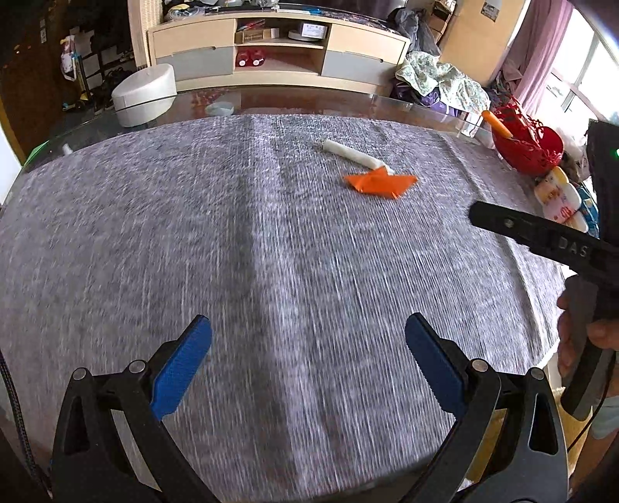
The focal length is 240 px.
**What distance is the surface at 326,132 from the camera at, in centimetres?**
27.9 cm

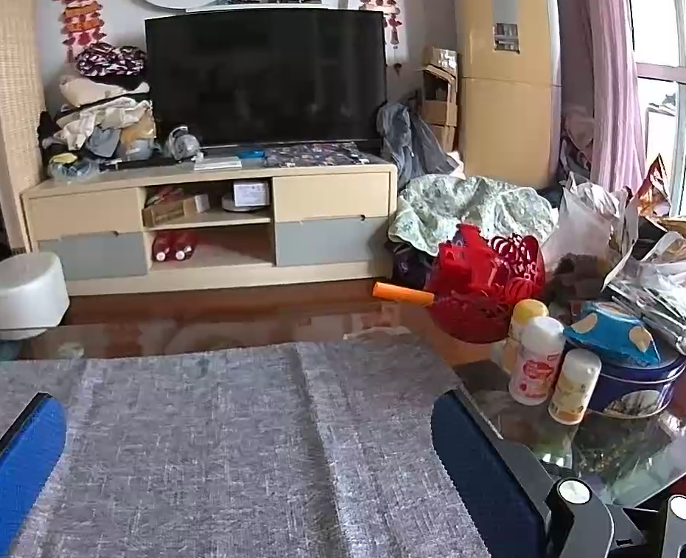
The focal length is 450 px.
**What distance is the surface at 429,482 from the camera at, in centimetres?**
42.9 cm

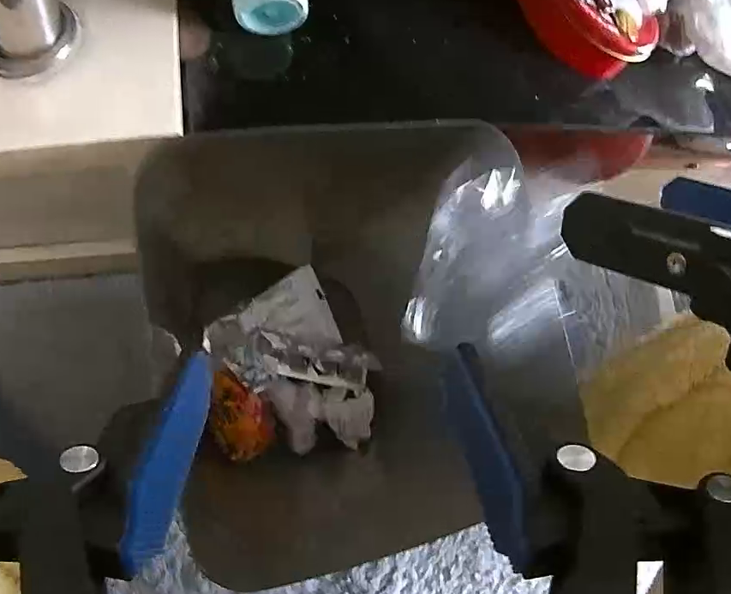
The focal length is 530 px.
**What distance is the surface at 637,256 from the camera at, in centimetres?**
11.9 cm

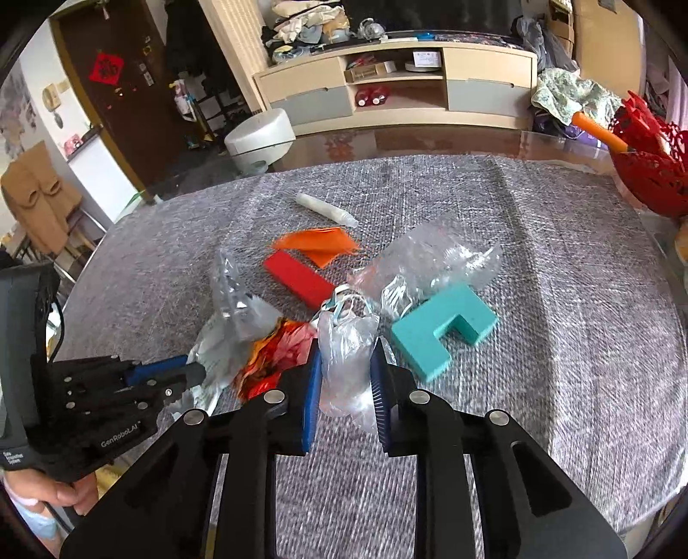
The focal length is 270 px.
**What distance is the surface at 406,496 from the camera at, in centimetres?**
11.4 cm

